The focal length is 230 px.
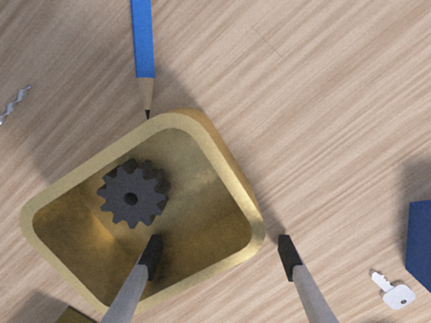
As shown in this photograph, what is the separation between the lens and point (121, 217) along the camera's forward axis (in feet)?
0.409

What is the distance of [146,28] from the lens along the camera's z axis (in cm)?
10.9

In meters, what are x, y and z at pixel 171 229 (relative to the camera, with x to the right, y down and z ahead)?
(-0.028, 0.044, 0.146)

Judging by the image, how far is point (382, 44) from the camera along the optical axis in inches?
4.57

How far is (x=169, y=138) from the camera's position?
0.423 feet

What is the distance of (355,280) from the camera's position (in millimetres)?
158

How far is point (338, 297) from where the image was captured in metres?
0.162

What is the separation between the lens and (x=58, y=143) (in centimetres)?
13.4

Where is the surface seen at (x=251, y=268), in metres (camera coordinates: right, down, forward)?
(0.025, 0.073, 0.157)

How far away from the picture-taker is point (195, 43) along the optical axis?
0.386 feet

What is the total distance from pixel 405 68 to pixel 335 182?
0.227ft

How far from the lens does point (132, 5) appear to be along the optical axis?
10.5 cm

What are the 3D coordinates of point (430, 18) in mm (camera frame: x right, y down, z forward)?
(105, -70, 112)

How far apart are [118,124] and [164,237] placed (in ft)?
0.249
